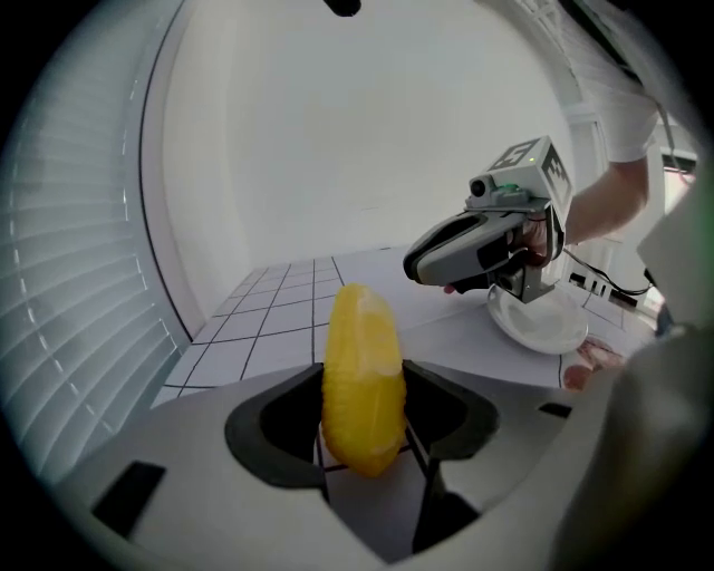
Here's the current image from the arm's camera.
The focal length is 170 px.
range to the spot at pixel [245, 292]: 28.7cm
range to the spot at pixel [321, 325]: 18.5cm
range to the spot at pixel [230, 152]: 30.0cm
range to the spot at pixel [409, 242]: 51.7cm
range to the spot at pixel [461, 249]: 9.9cm
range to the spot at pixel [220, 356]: 13.9cm
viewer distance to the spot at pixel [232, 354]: 14.3cm
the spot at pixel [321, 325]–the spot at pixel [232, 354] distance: 10.1cm
